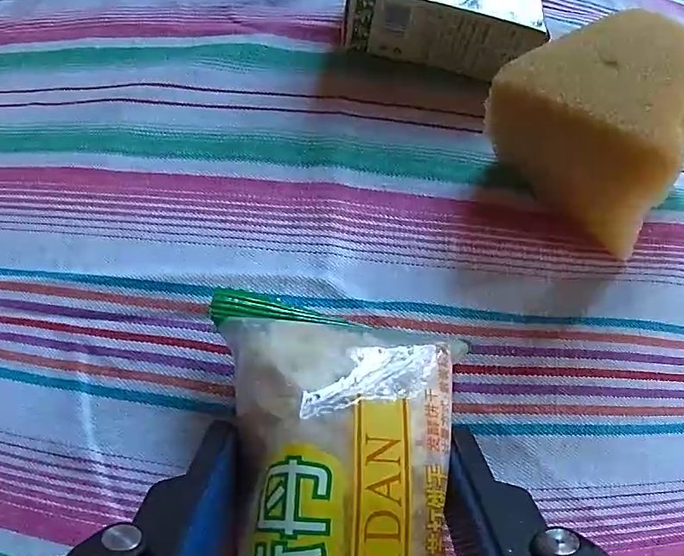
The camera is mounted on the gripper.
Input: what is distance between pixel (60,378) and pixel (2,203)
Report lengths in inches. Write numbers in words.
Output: three inches
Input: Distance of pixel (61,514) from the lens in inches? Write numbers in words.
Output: four inches
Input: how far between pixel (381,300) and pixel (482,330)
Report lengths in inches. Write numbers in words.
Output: one inch
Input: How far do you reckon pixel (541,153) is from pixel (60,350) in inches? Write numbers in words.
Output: six inches
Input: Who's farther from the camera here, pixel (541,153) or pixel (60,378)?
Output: pixel (541,153)
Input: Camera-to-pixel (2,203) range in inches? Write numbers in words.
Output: six inches
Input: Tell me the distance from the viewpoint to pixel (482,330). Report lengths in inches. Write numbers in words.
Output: five inches
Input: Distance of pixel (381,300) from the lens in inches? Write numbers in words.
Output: five inches
